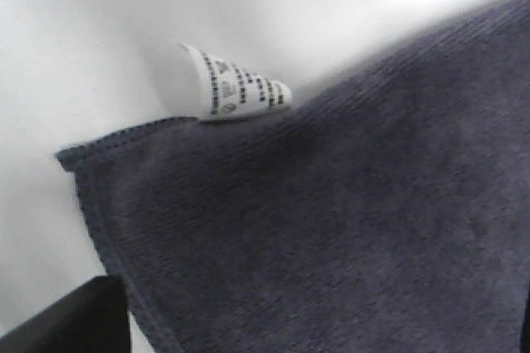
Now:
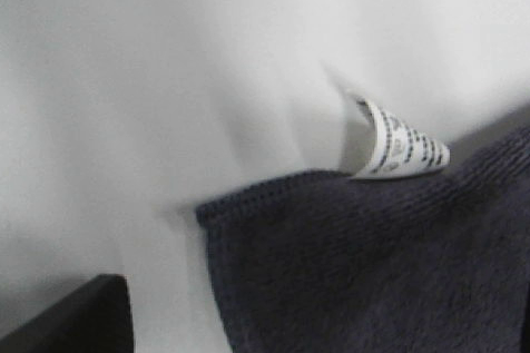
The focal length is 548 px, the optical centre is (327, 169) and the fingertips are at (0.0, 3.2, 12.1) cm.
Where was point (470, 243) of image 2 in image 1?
[332, 175]
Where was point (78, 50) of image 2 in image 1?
out of view
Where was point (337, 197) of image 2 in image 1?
[183, 138]
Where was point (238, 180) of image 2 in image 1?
[99, 129]
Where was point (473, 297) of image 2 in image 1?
[347, 225]
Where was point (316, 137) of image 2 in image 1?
[172, 86]
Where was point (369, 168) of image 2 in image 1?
[207, 110]
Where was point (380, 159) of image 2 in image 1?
[211, 101]
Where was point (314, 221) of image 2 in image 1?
[163, 159]
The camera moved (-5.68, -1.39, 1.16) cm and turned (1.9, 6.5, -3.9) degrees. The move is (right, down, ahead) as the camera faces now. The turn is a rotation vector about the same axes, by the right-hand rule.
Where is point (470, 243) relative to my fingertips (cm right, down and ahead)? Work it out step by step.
Same point in image 1: (332, 175)
Lens distortion: small
Corrected for the turn = (332, 175) rotated by (-1.9, -6.5, 3.9) degrees = (269, 191)
Disparity in x = 269 − 470 = -201 px
Pixels from centre = 269 − 327 = -58 px
Depth = (focal length × move right − pixels from centre × move ahead) ÷ disparity = (548 × (-5.68) − (-58) × 1.16) ÷ (-201) = (-3112.64 − (-67.28)) ÷ (-201) = -3045.36 ÷ (-201) = 15.2 cm
Right of the camera = (x − centre x) × depth ÷ focal length = (470 − 327) × 15.2 ÷ 548 = 4.0 cm
Down from the camera = (y − centre y) × depth ÷ focal length = (243 − 169) × 15.2 ÷ 548 = 2.1 cm
From the fingertips = (right, down, depth) − fingertips = (4.0, 2.1, 15.2) − (0.0, 3.2, 12.1) = (4.0, -1.1, 3.1) cm
Would the fingertips close on that exact spot? no
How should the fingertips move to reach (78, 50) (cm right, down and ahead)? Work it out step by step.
Same point in image 1: out of view, so can't triangulate
Depth by eye ≈ 12.0 cm
Right of the camera = (x − centre x) × depth ÷ focal length = (78 − 327) × 12.0 ÷ 548 = -5.5 cm
Down from the camera = (y − centre y) × depth ÷ focal length = (50 − 169) × 12.0 ÷ 548 = -2.6 cm
From the fingertips = (right, down, depth) − fingertips = (-5.5, -2.6, 12.0) − (0.0, 3.2, 12.1) = (-5.5, -5.8, -0.1) cm
Would the fingertips close on that exact spot? no
